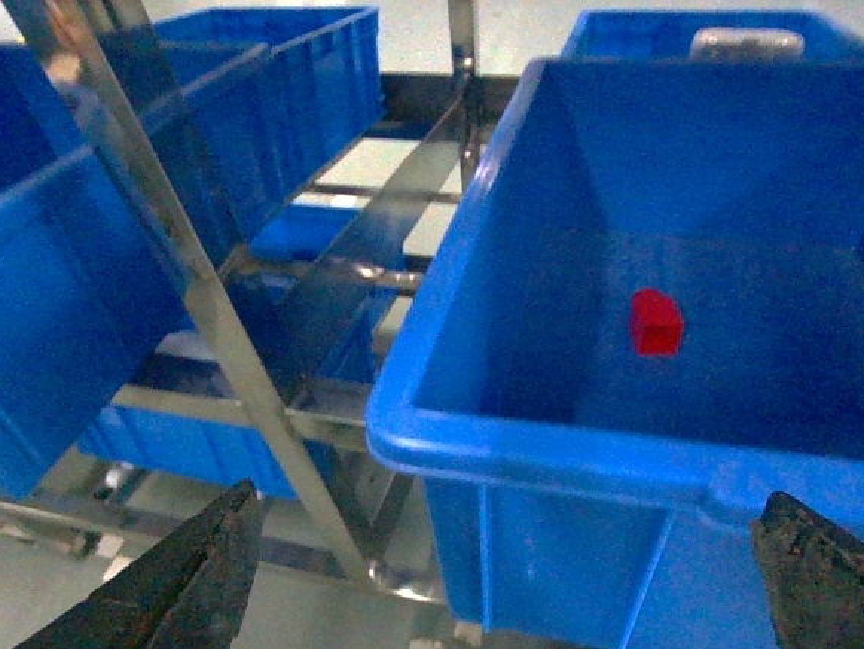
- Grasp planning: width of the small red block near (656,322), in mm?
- 45 millimeters
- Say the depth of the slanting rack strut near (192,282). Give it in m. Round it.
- 0.36 meters
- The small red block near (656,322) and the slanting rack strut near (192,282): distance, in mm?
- 335 millimeters
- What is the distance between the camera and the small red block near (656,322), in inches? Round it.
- 18 inches
